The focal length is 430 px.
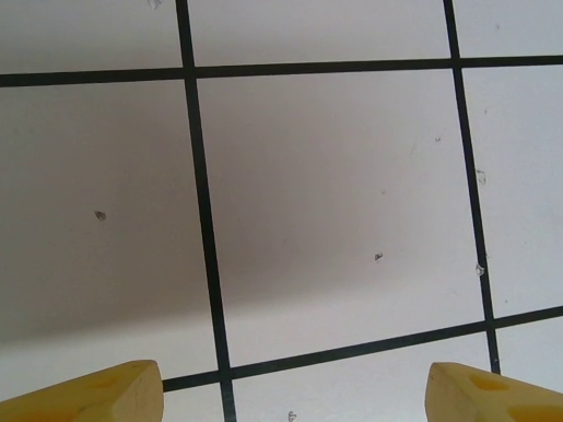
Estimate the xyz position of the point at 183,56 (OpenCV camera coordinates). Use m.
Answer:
(-0.033, -0.051, 0.145)

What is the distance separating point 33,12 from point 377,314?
5.88 inches

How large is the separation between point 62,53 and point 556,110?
0.601 ft

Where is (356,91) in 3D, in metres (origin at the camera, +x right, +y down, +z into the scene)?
(0.027, -0.043, 0.156)

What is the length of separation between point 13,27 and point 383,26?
0.404 ft

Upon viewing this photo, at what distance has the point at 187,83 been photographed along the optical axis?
14.5 cm

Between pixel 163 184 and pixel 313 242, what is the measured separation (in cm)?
5.3

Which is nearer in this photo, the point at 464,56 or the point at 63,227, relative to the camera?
the point at 63,227

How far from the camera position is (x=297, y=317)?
14.5 centimetres

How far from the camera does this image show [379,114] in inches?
6.19

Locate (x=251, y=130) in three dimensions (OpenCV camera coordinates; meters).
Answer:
(-0.010, -0.027, 0.148)

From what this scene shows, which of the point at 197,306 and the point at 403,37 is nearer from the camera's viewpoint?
the point at 197,306

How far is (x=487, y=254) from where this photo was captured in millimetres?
161

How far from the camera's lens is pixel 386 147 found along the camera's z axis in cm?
15.7

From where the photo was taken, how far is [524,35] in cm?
17.2

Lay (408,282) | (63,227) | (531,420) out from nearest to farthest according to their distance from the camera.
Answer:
(531,420)
(63,227)
(408,282)

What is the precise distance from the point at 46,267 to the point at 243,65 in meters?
0.091

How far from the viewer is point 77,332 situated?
0.431 ft

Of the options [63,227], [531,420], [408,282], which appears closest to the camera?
[531,420]

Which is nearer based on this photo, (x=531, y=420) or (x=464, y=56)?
(x=531, y=420)

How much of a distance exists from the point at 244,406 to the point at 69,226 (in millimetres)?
80

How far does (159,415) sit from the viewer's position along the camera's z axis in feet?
0.301

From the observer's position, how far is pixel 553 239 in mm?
167
